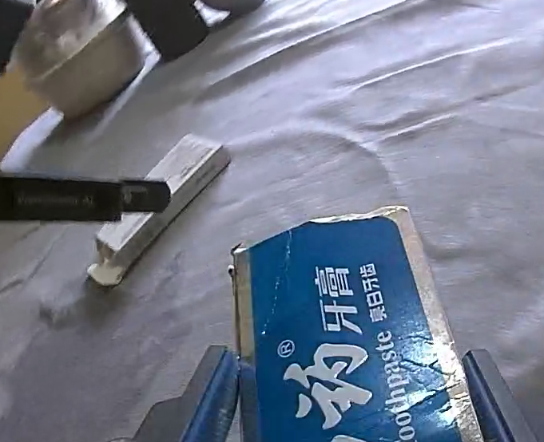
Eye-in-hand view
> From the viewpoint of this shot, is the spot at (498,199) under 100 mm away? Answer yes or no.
No
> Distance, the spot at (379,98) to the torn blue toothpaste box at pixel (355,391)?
Looks like 237 mm.
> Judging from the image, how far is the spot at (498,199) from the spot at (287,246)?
Just about 119 mm.
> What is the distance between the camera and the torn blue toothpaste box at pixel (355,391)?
Maybe 103 mm.
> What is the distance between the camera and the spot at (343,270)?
Close to 128 mm.
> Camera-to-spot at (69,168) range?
Maybe 493 mm.
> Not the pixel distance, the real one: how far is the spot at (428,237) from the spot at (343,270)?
About 97 mm, straight-line.
